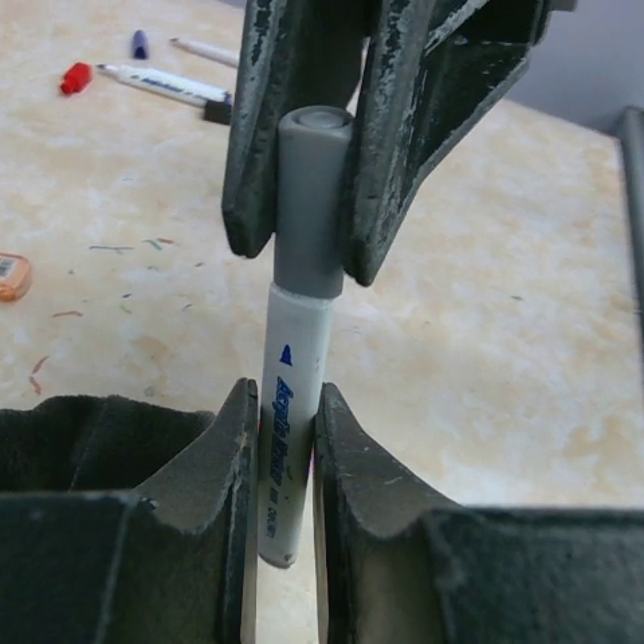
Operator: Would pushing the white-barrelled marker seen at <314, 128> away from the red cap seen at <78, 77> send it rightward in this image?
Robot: yes
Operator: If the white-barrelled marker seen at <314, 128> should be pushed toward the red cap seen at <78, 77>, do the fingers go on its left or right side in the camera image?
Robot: right
